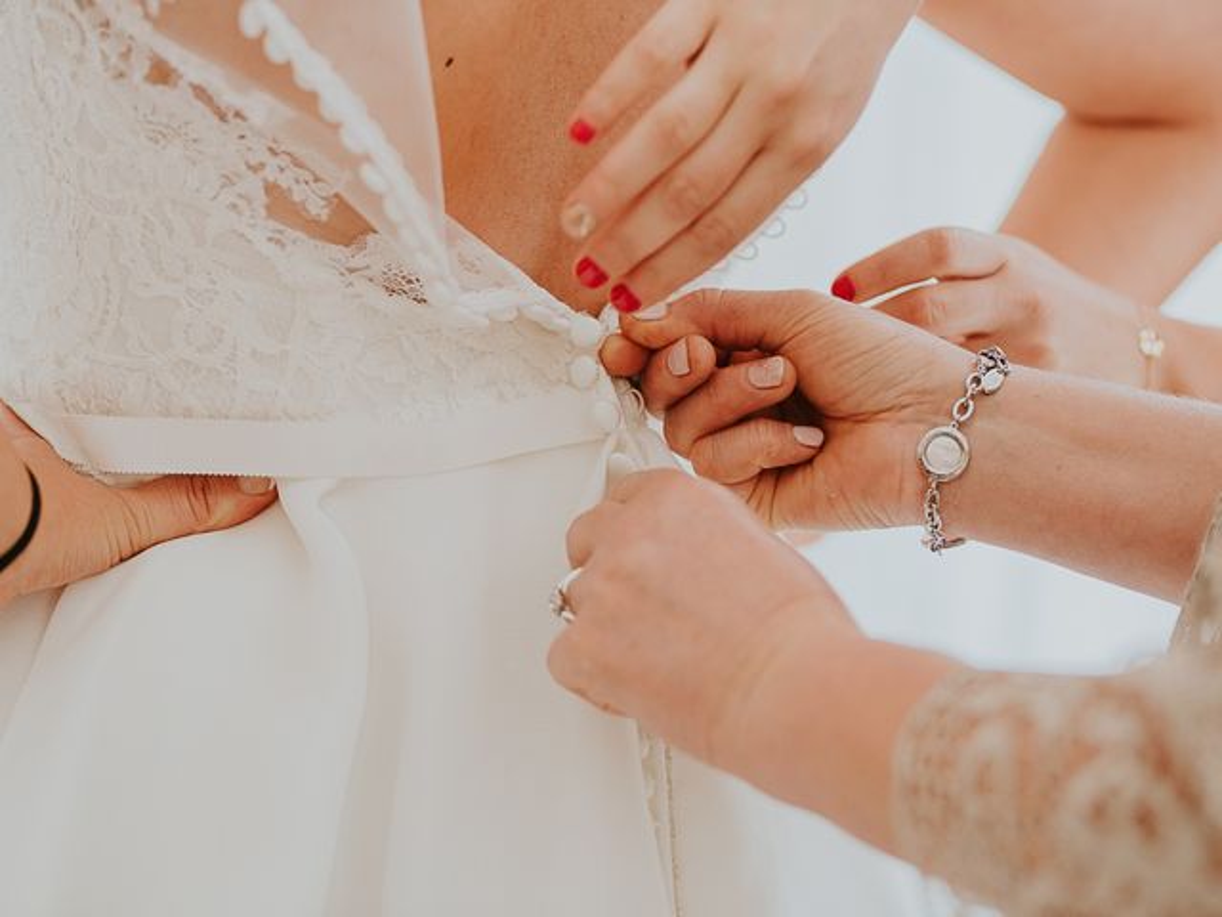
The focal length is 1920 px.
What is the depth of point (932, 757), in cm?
40.6
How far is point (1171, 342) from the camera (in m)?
0.698
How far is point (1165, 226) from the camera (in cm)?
71.7
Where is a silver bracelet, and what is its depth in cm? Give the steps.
Location: (955, 444)
Edge pixels: (923, 543), (990, 348)
Size in the image = √((990 - 923)² + (543 - 348)²) = 206 px
Real size ≈ 6.2 cm
Depth = focal length × real size / size in the image = 1920 × 6.2 / 206 = 57.8 cm
